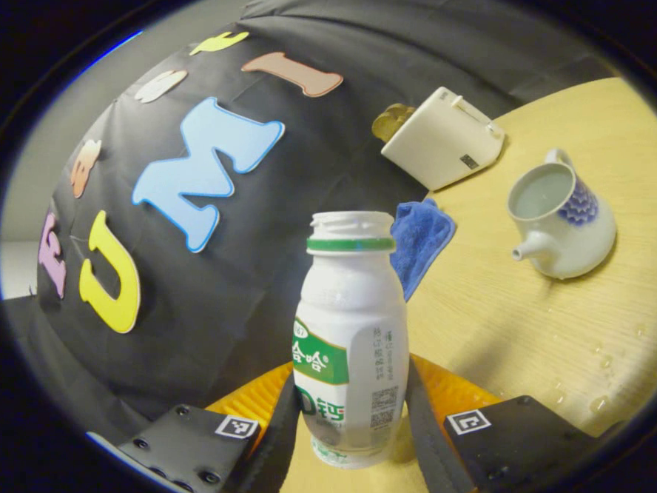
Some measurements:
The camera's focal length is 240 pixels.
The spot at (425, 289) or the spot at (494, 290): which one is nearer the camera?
the spot at (494, 290)
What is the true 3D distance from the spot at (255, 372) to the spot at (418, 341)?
about 17.1 inches
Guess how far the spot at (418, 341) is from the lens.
about 9.9 inches
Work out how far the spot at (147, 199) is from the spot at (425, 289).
about 24.7 inches
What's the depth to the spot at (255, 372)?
about 19.0 inches
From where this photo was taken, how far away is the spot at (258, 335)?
about 18.8 inches
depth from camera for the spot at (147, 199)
about 16.9 inches
